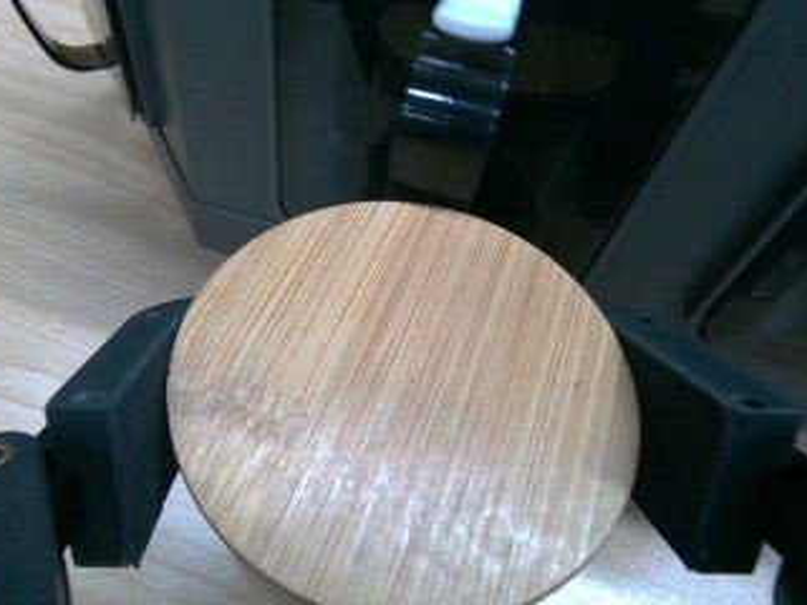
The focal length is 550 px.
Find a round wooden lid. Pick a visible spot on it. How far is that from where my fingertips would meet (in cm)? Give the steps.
Where the fingertips would meet: pixel (380, 333), depth ≈ 11.2 cm
Round wooden lid: pixel (402, 404), depth ≈ 6.6 cm
Forward = object depth - fingertip depth = 6.6 - 11.2 = -4.6 cm
Right of the fingertips ≈ -0.1 cm
Down from the fingertips ≈ 0.6 cm
Total distance = sqrt(forward^2 + right^2 + down^2) = sqrt((-4.6)^2 + (-0.1)^2 + 0.6^2) = 4.6 cm
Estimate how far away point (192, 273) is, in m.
0.20
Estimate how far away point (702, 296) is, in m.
0.13
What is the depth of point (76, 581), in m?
0.13
